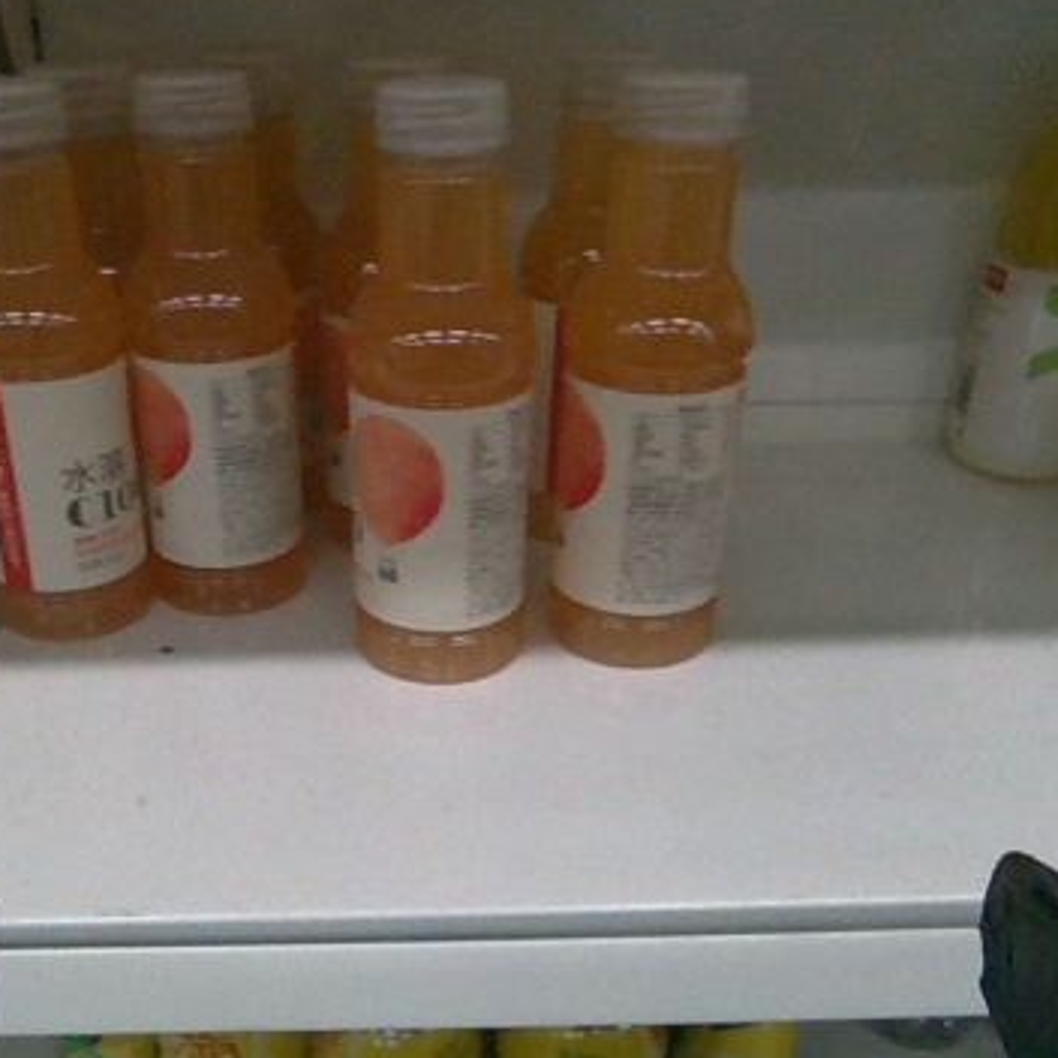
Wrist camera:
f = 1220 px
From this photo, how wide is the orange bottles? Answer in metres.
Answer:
about 0.058 m
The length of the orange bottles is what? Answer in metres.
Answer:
about 0.196 m
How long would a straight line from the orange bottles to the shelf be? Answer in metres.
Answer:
about 0.131 m
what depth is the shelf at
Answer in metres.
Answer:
about 0.387 m
